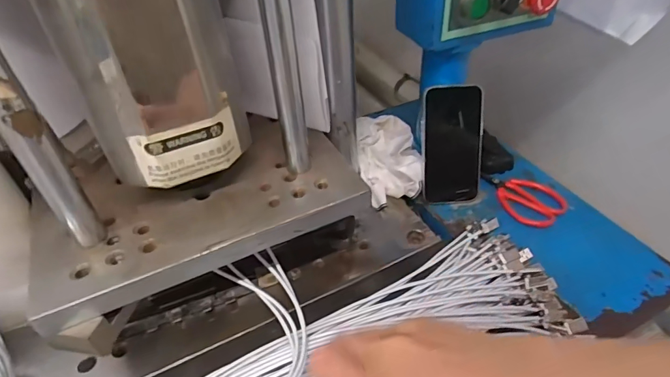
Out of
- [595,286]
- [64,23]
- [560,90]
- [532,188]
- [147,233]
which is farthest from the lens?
[560,90]

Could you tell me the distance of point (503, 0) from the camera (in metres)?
0.45

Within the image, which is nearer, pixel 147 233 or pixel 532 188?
pixel 147 233

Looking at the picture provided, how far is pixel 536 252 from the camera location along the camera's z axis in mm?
494

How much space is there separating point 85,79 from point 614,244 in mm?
559

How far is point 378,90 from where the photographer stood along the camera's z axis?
5.128 feet

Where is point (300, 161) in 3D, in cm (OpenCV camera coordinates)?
(-3.3, -2.6, 42.5)

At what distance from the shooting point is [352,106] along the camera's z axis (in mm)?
492

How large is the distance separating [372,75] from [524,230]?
44.64 inches

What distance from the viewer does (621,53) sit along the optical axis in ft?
2.57

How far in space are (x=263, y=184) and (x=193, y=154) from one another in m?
0.08

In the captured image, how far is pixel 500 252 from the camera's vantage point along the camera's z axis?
457mm

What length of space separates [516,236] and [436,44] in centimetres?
24.8

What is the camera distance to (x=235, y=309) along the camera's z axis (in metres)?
0.46

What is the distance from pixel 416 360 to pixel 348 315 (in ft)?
0.66

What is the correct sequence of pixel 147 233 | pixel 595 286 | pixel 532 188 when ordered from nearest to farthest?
pixel 147 233
pixel 595 286
pixel 532 188

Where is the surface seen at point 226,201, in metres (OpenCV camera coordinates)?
(-0.100, 0.012, 0.406)

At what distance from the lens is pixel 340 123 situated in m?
0.49

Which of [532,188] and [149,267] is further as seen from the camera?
[532,188]

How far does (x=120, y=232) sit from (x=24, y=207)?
85 mm

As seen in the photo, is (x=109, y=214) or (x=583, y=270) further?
(x=583, y=270)

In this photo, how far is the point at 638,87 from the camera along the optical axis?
77.4 centimetres

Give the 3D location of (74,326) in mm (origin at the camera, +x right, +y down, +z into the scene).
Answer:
(-198, 106, 341)
